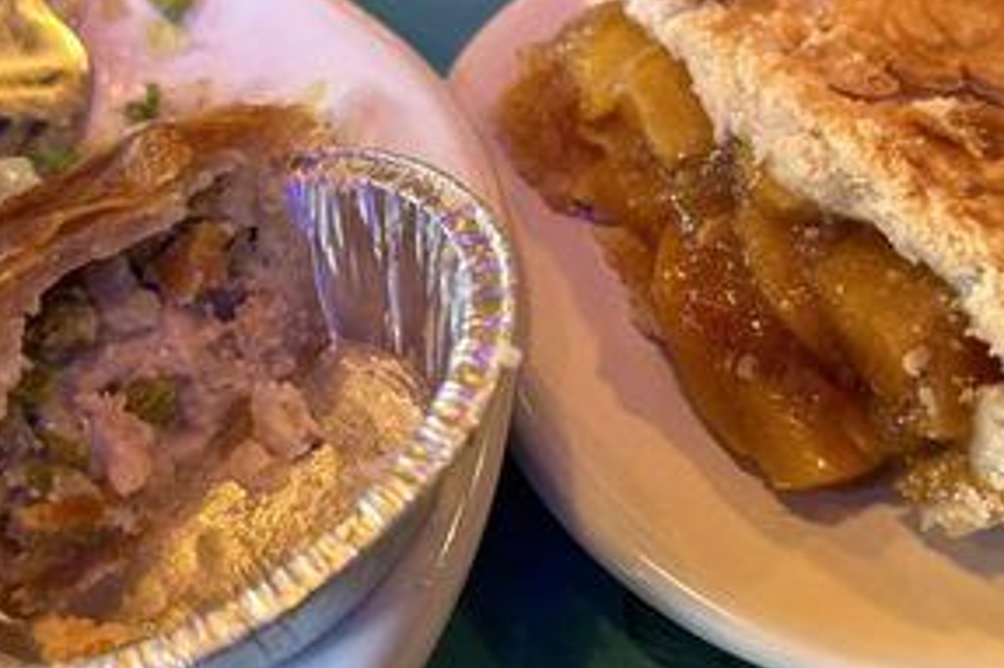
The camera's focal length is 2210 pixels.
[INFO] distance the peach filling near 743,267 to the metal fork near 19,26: 15.9 cm.
